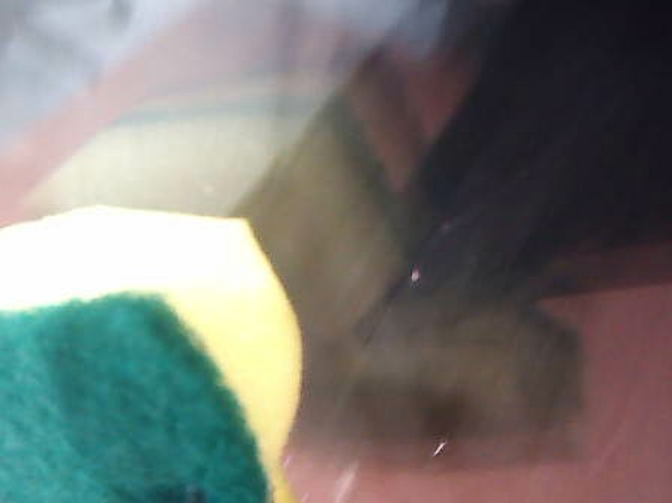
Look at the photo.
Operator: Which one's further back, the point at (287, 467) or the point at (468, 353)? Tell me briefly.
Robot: The farther one is the point at (468, 353).
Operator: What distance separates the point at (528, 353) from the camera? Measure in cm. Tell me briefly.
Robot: About 48cm from the camera.
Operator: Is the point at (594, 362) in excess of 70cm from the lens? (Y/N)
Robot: N
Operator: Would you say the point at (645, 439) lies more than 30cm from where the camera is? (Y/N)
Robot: Y
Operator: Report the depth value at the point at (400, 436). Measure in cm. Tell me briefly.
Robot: 43cm or so.
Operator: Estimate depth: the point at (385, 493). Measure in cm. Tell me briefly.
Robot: Close to 41cm.
